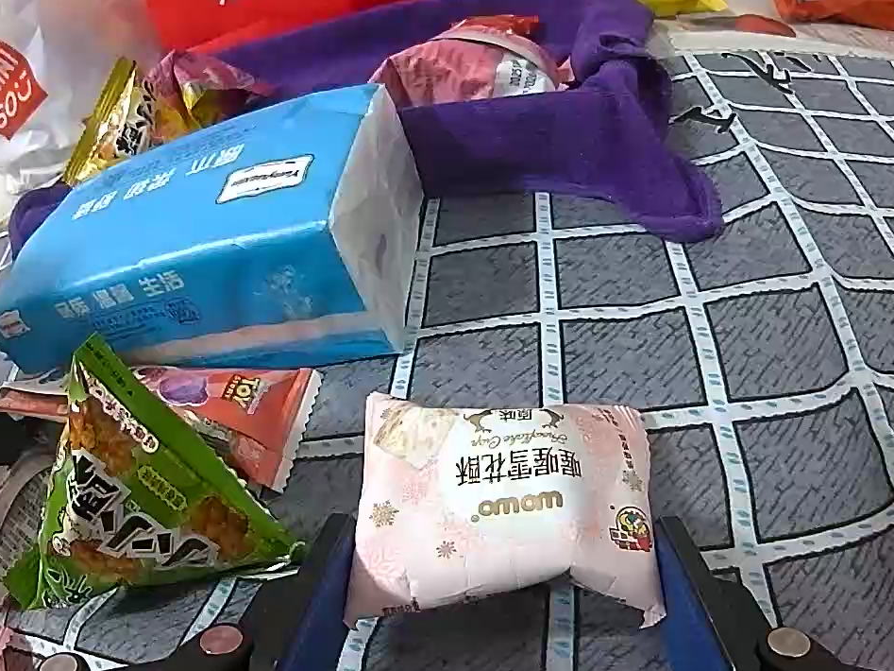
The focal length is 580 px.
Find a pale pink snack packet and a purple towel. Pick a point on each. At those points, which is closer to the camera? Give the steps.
Pale pink snack packet: at (475, 501), depth: about 10.5 cm
Purple towel: at (596, 138), depth: about 18.7 cm
Depths: 10.5 < 18.7
Answer: pale pink snack packet
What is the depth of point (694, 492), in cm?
12.8
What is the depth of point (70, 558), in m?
0.104
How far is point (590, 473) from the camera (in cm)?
10.8
